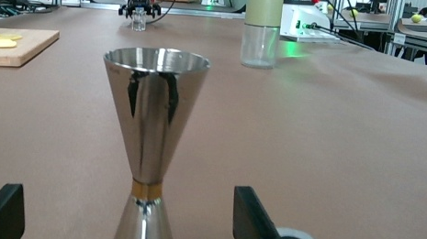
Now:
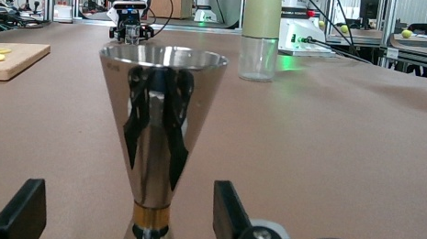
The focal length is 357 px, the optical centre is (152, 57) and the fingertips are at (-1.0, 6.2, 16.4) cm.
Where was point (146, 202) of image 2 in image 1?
[142, 178]
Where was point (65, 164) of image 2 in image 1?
[75, 145]
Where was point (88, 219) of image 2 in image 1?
[95, 193]
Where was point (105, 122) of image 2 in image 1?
[110, 107]
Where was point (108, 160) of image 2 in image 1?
[113, 143]
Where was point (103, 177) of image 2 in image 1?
[108, 157]
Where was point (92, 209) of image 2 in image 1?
[99, 185]
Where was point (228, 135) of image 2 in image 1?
[226, 121]
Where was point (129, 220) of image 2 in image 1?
[128, 193]
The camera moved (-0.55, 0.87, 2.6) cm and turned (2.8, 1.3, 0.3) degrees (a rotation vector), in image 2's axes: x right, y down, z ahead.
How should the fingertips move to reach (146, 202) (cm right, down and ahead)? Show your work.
Match in image 1: (142, 178)
Lens distortion: small
With the camera's turn undone = (142, 178) rotated by (-2.8, -1.3, -0.3) degrees = (134, 198)
Disparity in x = 134 - 146 = -12 px
Pixels from centre = 134 - 152 = -18 px
Depth = (focal length · move right - pixels from centre · move ahead) / disparity = (357 · (-0.55) - (-18) · 2.6) / (-12) = (-196.35 - (-46.8)) / (-12) = -149.55 / (-12) = 12.5 cm
Right of the camera = (x - centre x) · depth / focal length = (146 - 152) · 12.5 / 357 = -0.2 cm
Down from the camera = (y - centre y) · depth / focal length = (202 - 57) · 12.5 / 357 = 5.1 cm
From the fingertips = (right, down, depth) - fingertips = (-0.2, 5.1, 12.5) - (-1.0, 6.2, 16.4) = (0.8, -1.1, -3.9) cm
Between the fingers? maybe
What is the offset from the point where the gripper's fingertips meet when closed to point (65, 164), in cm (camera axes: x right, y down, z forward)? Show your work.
Match in image 1: (75, 145)
Lens distortion: small
With the camera's turn undone = (75, 145) rotated by (-2.8, -1.3, -0.3) degrees = (66, 165)
Disparity in x = 66 - 65 = 1 px, too small to triangulate
Estimated depth ≈ 28.6 cm
Right of the camera = (x - centre x) · depth / focal length = (65 - 152) · 28.6 / 357 = -7.0 cm
Down from the camera = (y - centre y) · depth / focal length = (164 - 57) · 28.6 / 357 = 8.6 cm
From the fingertips = (right, down, depth) - fingertips = (-7.0, 8.6, 28.6) - (-1.0, 6.2, 16.4) = (-6.0, 2.4, 12.2) cm
Between the fingers? no
